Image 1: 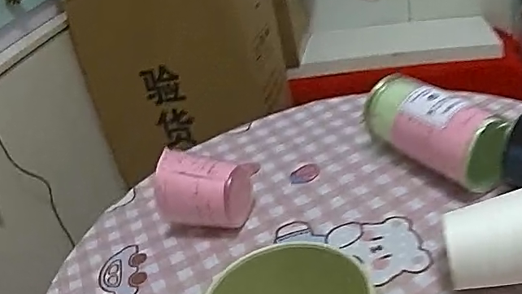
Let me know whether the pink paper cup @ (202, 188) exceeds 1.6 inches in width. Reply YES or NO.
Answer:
YES
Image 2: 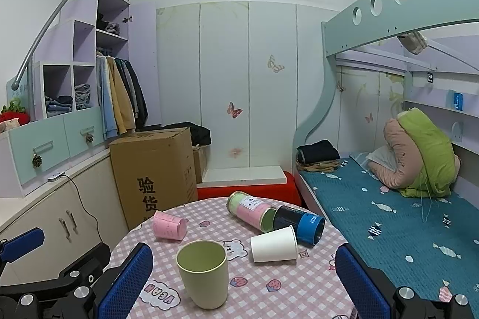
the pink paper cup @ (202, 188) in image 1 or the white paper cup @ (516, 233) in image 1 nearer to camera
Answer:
white paper cup
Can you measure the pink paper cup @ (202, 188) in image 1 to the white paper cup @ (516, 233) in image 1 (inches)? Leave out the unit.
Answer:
9.6
